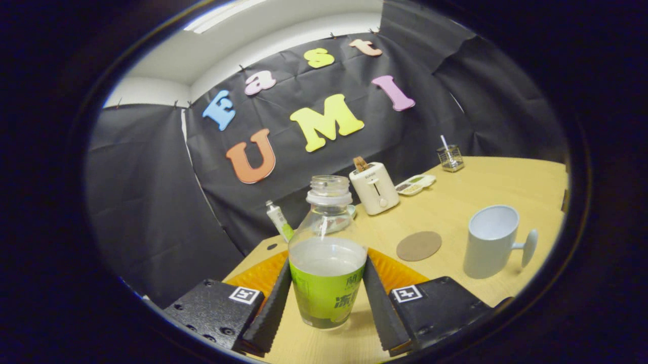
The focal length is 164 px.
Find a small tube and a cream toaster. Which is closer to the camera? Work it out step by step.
Small tube: at (279, 218), depth ≈ 59.6 cm
Cream toaster: at (374, 187), depth ≈ 49.5 cm
Depths: 49.5 < 59.6
Closer to the camera: cream toaster
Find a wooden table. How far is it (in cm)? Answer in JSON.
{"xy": [456, 203], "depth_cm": 33.0}
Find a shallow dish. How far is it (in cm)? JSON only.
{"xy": [415, 184], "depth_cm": 58.5}
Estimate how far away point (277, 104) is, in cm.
78.8
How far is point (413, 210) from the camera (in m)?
0.43
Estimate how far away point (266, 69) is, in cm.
76.9
